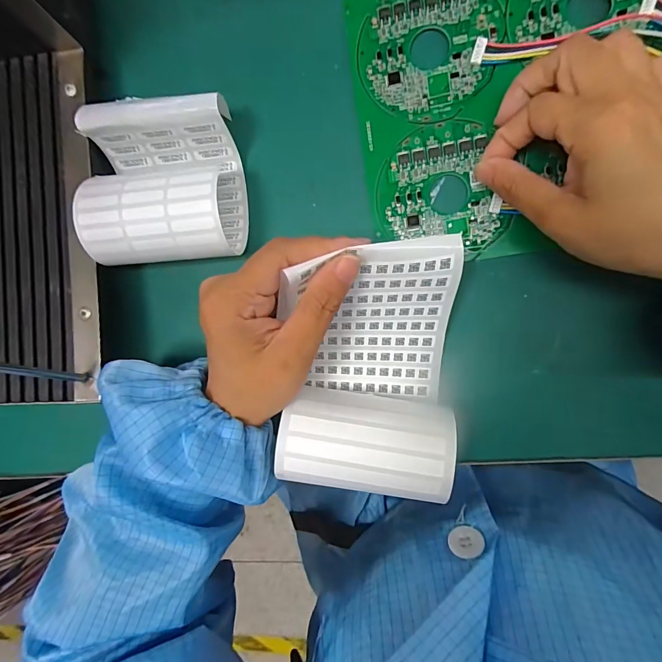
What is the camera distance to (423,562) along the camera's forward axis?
0.714 feet

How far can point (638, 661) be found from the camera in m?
0.161

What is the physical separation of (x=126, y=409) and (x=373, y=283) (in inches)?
5.24

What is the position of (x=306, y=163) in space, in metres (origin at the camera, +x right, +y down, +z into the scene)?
(-0.015, -0.105, 0.245)

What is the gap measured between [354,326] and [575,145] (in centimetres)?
13.3

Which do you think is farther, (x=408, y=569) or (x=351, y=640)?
(x=408, y=569)

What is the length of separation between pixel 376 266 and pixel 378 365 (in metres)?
0.072

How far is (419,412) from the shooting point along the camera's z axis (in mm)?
213

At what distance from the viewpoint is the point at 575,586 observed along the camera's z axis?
0.627 ft

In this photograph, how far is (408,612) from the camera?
0.661 feet

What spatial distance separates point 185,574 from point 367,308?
0.571ft

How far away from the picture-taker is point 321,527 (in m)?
0.453

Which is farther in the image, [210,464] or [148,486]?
[148,486]

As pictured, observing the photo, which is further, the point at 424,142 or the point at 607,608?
the point at 424,142

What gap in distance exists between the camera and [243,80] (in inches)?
9.78

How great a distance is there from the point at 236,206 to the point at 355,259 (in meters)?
0.113

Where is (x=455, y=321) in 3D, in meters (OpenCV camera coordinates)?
(0.076, -0.006, 0.238)

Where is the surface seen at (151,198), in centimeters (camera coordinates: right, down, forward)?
(-9.7, -7.2, 21.1)

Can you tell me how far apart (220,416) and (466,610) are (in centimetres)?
14.5

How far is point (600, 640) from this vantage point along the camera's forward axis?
0.168 meters

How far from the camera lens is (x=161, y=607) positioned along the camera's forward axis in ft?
0.687
